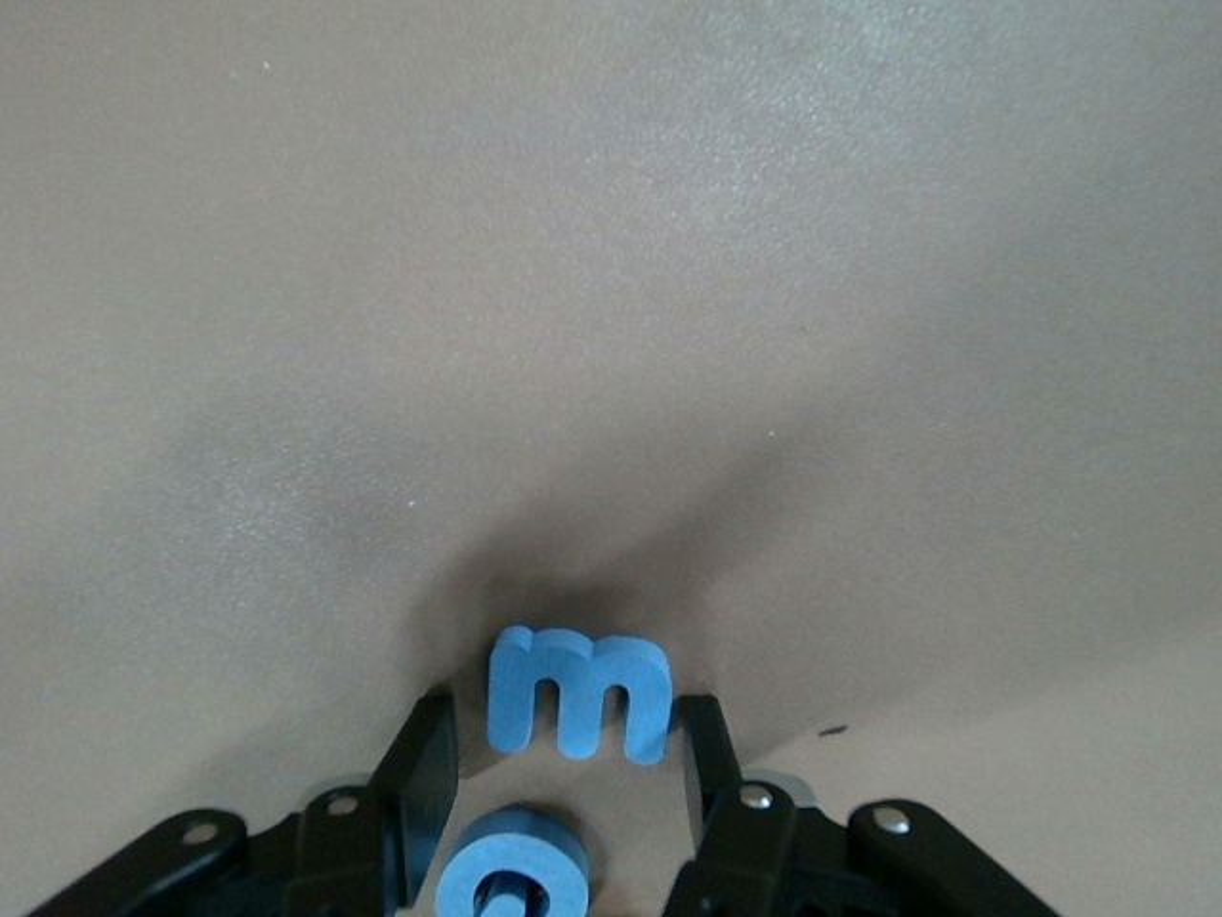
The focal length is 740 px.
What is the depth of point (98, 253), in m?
0.137
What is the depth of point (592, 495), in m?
0.146
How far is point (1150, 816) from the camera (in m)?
0.159
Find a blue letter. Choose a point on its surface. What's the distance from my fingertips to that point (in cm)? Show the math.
Where the fingertips would meet: pixel (566, 730), depth: about 16.4 cm
Blue letter: pixel (527, 658), depth: about 14.5 cm
Ahead = object depth - fingertip depth = 14.5 - 16.4 = -1.9 cm
Right of the fingertips: about -0.6 cm
Down from the fingertips: about -2.1 cm
Distance = sqrt(ahead^2 + right^2 + down^2) = sqrt((-1.9)^2 + (-0.6)^2 + (-2.1)^2) = 2.9 cm
